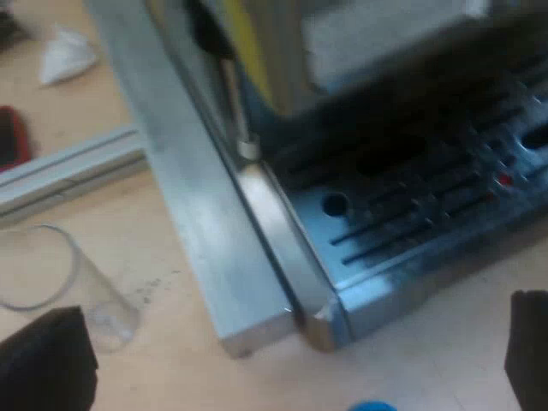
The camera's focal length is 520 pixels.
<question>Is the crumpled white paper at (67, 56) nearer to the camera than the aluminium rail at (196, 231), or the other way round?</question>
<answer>aluminium rail</answer>
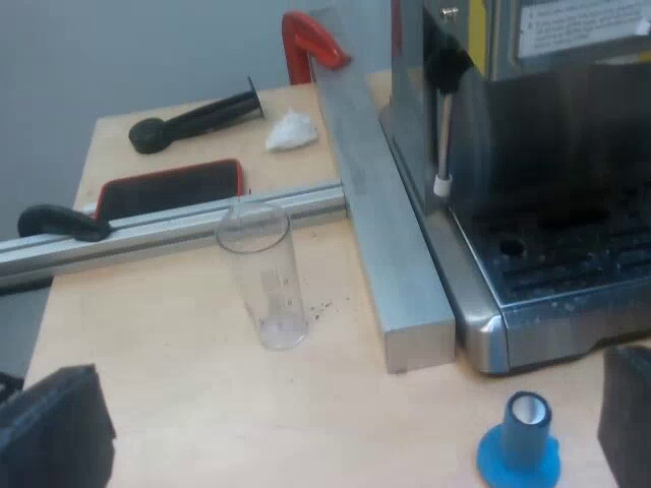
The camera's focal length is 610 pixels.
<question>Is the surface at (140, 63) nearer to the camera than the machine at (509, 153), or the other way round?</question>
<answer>machine at (509, 153)</answer>
